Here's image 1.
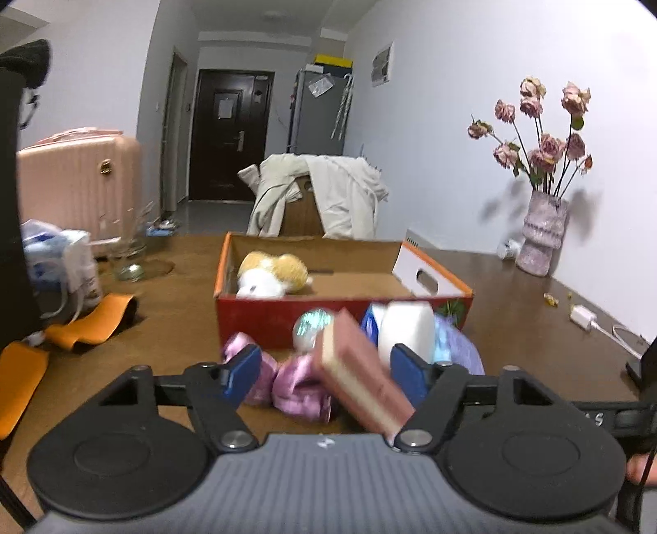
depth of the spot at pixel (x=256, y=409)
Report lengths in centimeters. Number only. 25.7
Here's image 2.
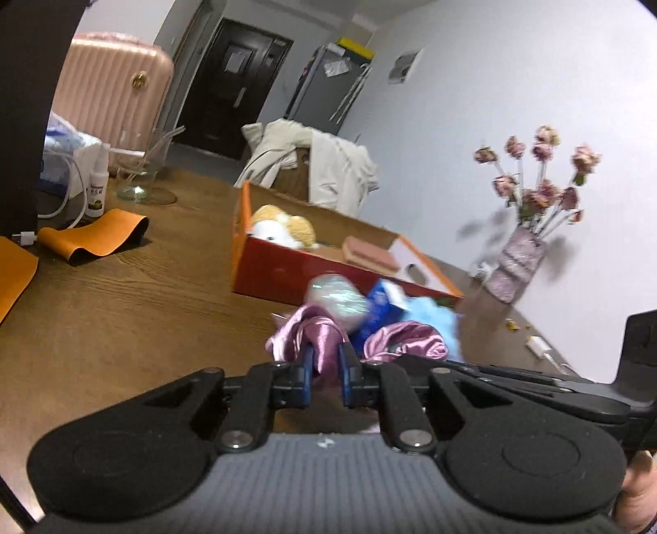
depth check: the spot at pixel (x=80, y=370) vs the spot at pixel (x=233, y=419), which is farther spot at pixel (x=80, y=370)
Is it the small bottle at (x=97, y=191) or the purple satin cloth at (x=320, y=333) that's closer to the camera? purple satin cloth
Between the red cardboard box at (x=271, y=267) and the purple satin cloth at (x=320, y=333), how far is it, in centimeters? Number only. 17.4
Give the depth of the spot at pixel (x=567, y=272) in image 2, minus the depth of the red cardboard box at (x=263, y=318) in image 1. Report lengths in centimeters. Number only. 42.6
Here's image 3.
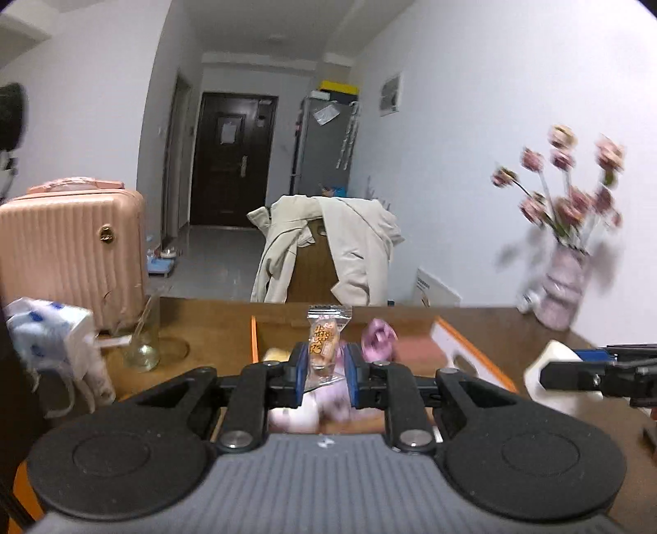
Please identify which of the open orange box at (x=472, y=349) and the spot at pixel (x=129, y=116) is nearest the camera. open orange box at (x=472, y=349)
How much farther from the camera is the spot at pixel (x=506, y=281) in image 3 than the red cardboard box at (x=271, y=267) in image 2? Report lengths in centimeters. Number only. 71.9
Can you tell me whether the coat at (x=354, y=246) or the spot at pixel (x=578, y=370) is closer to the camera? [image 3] spot at pixel (x=578, y=370)
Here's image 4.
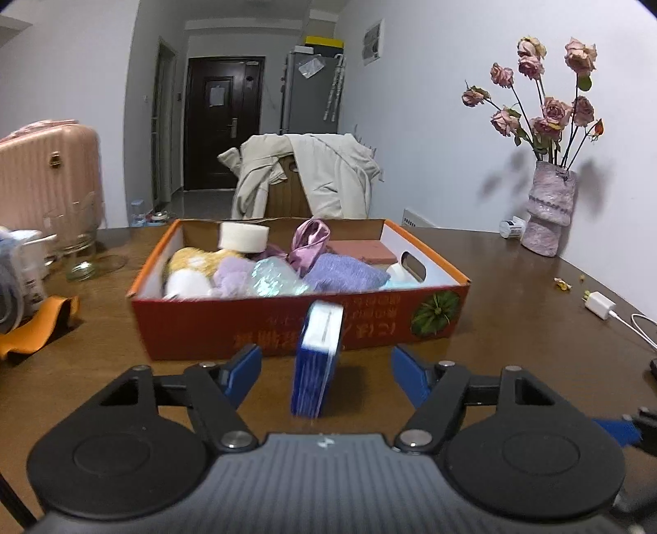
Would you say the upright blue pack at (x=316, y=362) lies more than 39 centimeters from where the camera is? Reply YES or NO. NO
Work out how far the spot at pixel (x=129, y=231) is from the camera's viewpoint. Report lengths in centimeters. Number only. 55.4
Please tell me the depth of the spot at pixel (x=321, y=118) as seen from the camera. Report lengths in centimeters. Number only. 276.9
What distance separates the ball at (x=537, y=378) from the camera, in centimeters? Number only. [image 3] 15.3
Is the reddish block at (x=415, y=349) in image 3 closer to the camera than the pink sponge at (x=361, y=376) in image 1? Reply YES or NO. NO
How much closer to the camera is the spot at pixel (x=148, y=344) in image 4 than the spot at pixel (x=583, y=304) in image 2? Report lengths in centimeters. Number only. 43.4
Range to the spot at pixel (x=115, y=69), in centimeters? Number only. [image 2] 32.5
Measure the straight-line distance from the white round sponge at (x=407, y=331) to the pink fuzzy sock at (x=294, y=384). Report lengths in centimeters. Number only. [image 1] 10.1
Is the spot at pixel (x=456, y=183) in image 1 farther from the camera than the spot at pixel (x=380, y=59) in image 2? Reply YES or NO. NO
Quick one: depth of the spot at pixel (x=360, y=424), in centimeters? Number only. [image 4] 21.7
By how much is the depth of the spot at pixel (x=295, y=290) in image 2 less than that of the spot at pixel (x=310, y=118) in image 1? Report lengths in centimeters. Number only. 245.9
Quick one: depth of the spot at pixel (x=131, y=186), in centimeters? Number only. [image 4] 234.9
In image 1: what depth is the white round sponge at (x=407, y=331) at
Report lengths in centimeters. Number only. 21.5
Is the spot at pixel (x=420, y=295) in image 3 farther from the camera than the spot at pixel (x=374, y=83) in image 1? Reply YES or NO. NO
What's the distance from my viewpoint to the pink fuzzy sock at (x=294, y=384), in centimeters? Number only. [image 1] 23.9
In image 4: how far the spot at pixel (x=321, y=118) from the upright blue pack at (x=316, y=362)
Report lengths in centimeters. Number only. 303.1
